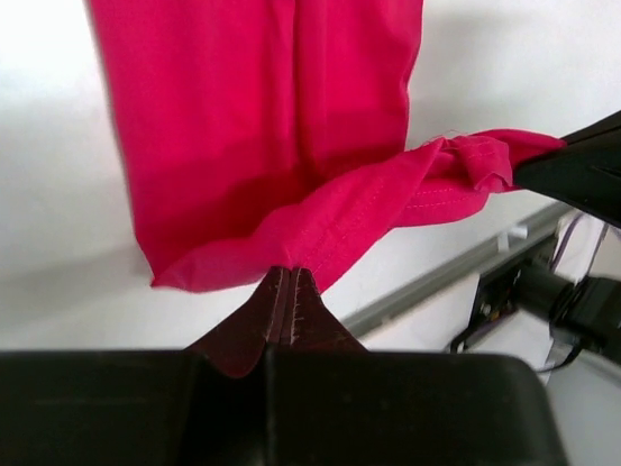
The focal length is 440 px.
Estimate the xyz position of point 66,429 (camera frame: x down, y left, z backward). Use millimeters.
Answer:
(14, 17, -31)

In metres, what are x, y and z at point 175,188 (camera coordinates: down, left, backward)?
(-0.023, 0.068, -0.220)

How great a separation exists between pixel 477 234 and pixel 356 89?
10.25 inches

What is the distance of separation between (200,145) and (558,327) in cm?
45.1

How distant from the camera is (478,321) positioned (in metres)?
0.530

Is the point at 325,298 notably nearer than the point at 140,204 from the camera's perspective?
No

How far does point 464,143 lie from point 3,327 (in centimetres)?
23.4

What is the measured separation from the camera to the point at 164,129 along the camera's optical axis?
0.671 feet

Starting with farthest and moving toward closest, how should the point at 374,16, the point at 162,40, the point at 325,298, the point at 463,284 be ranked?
1. the point at 463,284
2. the point at 325,298
3. the point at 374,16
4. the point at 162,40

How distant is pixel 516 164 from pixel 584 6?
0.295m

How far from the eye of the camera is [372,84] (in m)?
0.274

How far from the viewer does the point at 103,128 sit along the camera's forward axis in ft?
0.628

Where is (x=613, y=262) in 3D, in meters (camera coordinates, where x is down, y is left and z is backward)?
(0.050, -0.524, -0.758)

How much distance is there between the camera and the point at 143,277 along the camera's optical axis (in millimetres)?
233

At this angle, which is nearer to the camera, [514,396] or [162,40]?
[514,396]

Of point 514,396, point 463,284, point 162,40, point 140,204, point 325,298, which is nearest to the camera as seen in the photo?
point 514,396

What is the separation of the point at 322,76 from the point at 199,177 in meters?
0.089

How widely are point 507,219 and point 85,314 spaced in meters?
0.437

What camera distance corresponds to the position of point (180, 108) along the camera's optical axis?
205 millimetres

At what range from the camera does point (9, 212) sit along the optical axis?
181 millimetres

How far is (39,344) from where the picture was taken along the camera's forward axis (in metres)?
0.211

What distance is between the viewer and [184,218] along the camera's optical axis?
9.02 inches
